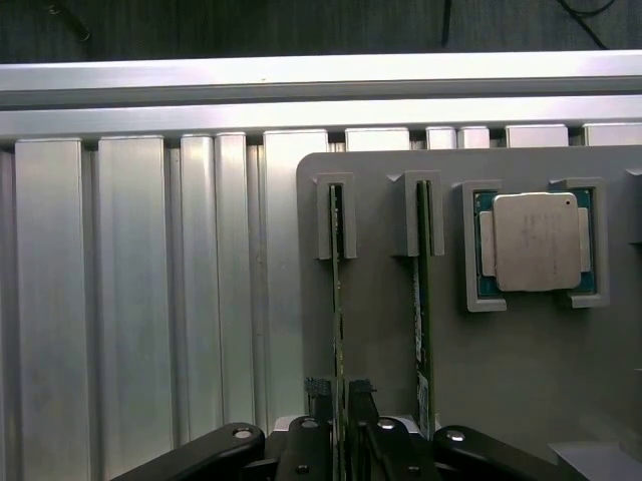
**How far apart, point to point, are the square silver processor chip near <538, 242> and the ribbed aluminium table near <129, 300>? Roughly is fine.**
7 inches

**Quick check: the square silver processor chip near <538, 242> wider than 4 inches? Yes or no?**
No

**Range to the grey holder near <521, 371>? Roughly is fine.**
7 inches

